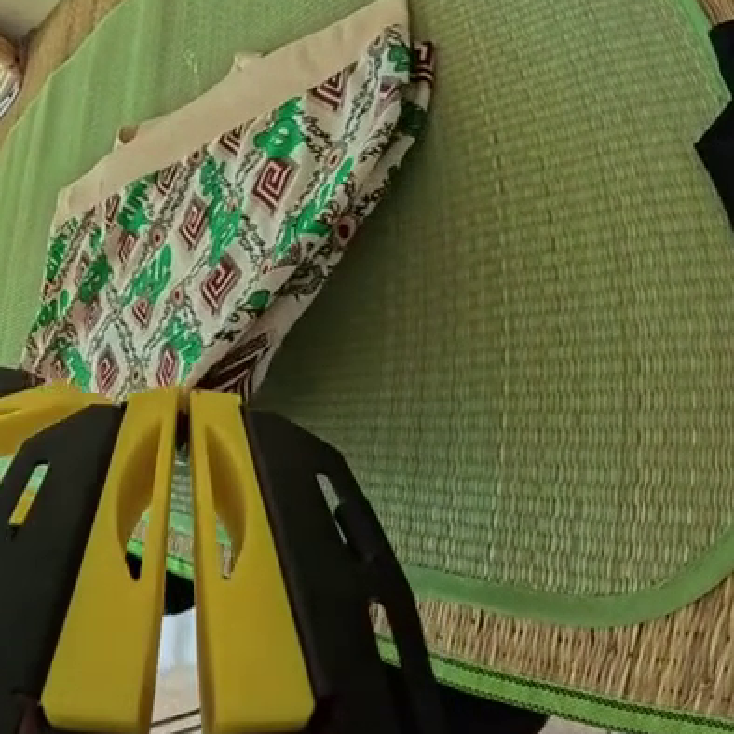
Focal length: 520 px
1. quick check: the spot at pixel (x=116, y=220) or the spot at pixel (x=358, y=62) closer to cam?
The spot at pixel (x=358, y=62).
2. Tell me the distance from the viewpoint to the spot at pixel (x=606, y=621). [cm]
Roughly 20.0 cm.
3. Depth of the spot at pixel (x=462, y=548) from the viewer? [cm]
Roughly 24.1 cm.
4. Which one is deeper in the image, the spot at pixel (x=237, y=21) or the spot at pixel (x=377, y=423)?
The spot at pixel (x=237, y=21).
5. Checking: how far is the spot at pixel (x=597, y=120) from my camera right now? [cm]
Roughly 24.5 cm.
